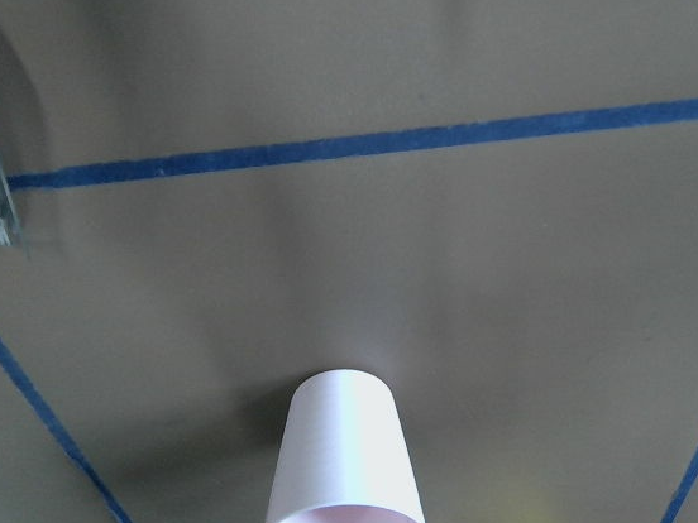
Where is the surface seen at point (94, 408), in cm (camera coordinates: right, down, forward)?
(-14.4, 8.3, 33.7)

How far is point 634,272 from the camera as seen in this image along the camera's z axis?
280 mm

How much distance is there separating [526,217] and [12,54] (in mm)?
209

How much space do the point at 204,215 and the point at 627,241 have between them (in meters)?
0.192

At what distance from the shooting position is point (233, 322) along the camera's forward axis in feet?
0.971

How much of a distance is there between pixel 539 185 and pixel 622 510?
1.042 feet

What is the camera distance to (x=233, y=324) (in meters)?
0.296

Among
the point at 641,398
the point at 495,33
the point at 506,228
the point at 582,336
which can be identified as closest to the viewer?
the point at 495,33

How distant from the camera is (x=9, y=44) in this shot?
0.663ft

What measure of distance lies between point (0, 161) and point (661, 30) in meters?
0.253

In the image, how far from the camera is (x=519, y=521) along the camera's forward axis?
44.1 centimetres

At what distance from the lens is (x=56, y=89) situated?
8.38 inches

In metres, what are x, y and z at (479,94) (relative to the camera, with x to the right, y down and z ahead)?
(0.049, -0.063, 0.218)

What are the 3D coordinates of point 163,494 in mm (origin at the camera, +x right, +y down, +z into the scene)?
(-124, 156, 401)

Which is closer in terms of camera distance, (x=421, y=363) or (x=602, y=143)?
(x=602, y=143)

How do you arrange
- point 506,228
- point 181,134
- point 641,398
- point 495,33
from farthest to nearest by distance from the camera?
point 641,398, point 506,228, point 181,134, point 495,33

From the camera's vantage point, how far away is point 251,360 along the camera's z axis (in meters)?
0.315

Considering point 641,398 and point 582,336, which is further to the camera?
point 641,398

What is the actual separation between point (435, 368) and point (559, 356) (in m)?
0.068

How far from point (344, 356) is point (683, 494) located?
0.966 feet

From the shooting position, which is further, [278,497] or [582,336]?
[582,336]

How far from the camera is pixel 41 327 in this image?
29.3cm

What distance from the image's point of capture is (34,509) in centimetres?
40.6
